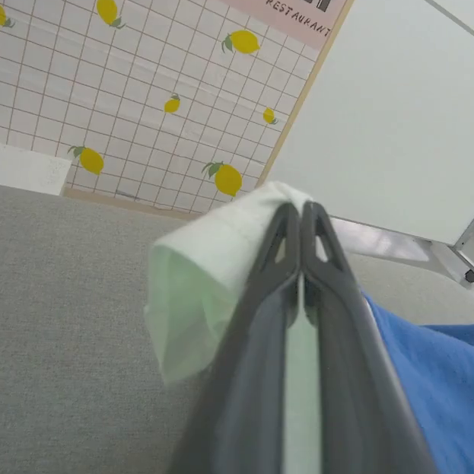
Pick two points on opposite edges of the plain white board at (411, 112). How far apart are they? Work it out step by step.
True span: about 79.4 cm
Opposite edges: (338, 216), (468, 34)
Apparent span = sqrt((468 - 338)^2 + (216 - 34)^2) = 224 px
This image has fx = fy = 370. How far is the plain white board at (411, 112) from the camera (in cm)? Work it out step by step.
Depth = focal length * true span / apparent span = 370 * 79.4 / 224 = 131.2 cm
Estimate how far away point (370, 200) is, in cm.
151.1
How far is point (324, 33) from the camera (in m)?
0.912
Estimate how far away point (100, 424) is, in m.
0.241
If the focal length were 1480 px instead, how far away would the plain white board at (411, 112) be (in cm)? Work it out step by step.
Depth = focal length * true span / apparent span = 1480 * 79.4 / 224 = 524.6 cm
